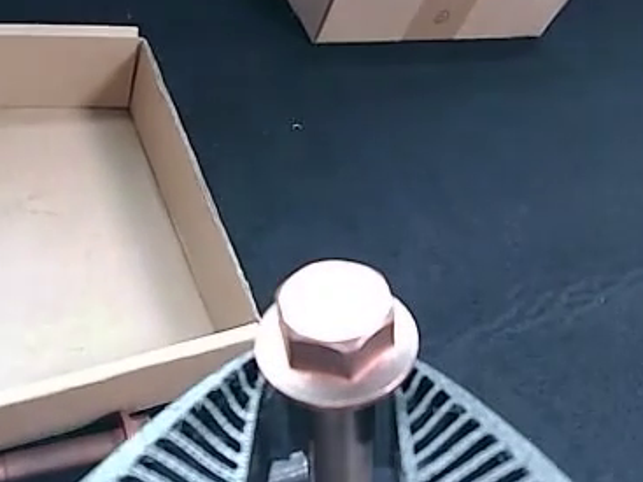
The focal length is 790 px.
the spot at pixel <191, 432> distance to camera - 0.10 m
closer to camera (the box floor @ <14, 228> vs the copper bolt @ <340, 347>) - the copper bolt
point-to-point distance the box floor @ <14, 228>–the copper bolt @ <340, 347> - 0.22 m
nearer item, the spot at pixel <459, 11> vs the spot at pixel <158, 118> - the spot at pixel <158, 118>
